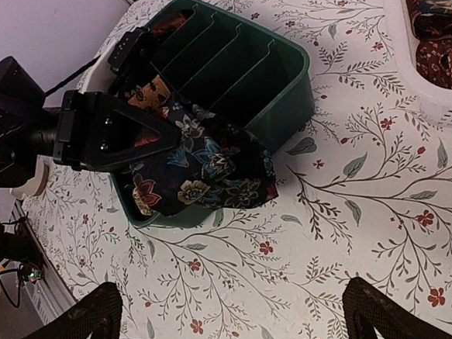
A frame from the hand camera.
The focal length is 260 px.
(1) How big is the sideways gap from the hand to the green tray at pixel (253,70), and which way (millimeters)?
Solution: 25 millimeters to the right or so.
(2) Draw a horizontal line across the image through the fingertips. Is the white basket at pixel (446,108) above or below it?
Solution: In the image, the white basket at pixel (446,108) is above the fingertips.
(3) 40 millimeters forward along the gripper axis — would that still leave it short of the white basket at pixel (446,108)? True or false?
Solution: True.
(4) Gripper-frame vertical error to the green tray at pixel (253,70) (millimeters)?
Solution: The TCP, moving up or down in the gripper frame to center on the green tray at pixel (253,70), needs to go 61 millimeters up.
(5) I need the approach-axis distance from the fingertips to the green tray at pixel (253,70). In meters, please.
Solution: 0.213 meters forward.
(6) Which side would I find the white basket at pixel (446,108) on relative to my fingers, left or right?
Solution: From what I can see, right.
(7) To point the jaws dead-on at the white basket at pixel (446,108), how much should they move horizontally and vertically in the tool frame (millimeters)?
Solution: It's 143 millimeters to the right and 63 millimeters up.
